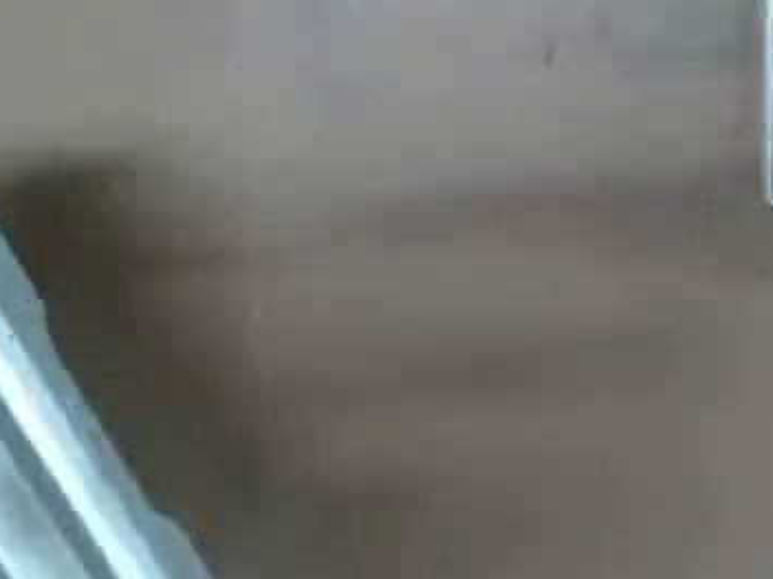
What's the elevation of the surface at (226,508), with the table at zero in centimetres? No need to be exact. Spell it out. Zero centimetres
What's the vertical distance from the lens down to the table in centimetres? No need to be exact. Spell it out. Fifty-one centimetres
